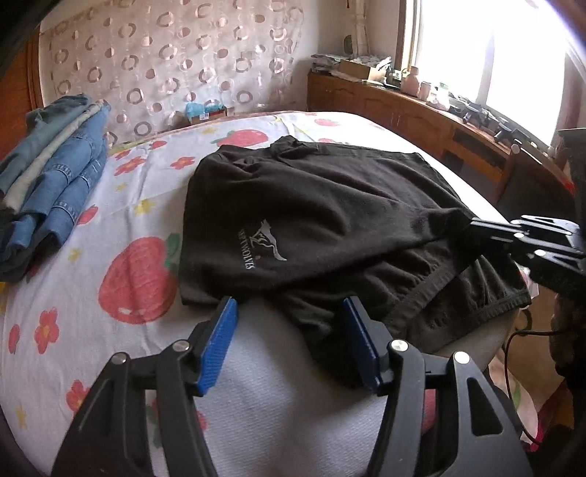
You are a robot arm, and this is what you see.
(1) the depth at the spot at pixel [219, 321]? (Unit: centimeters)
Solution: Approximately 9.3 centimeters.
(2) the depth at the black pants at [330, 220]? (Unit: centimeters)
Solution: Approximately 15.1 centimeters.
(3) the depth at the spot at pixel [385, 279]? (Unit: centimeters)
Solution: Approximately 12.4 centimeters.
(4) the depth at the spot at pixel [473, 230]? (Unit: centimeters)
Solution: Approximately 13.3 centimeters.
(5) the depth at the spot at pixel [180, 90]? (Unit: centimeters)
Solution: Approximately 139.6 centimeters.
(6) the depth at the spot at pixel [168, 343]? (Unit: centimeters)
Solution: Approximately 10.7 centimeters.
